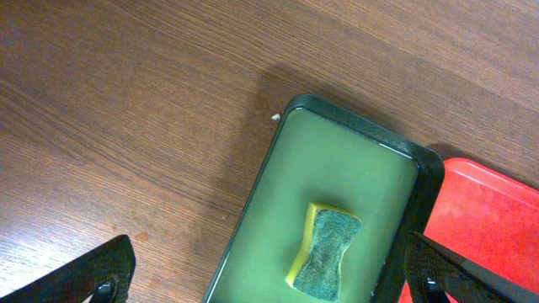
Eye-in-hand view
**If I slice the image with a vertical cut through the gripper, which piece, right or left, would not contain the sponge at (332, 224)?**
left

**If we cropped this photo down to only its right half, would the part of the red tray at (483, 220) still be in it?**
yes

